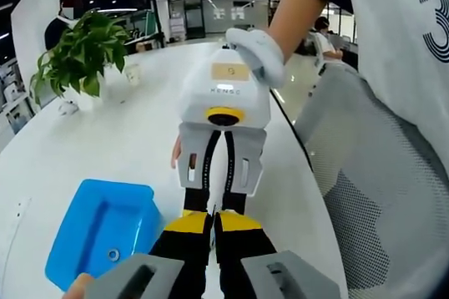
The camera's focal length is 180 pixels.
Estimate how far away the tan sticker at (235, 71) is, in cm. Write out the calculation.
True size: about 2.5 cm
Edge pixels: (212, 70), (249, 72)
Size in pixels = sqrt((249 - 212)^2 + (72 - 70)^2) = 37 px
Distance = focal length * true size / size in pixels = 180 * 2.5 / 37 = 12.2 cm
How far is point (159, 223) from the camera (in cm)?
20.9
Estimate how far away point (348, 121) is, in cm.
23.5
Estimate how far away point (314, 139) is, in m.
0.31
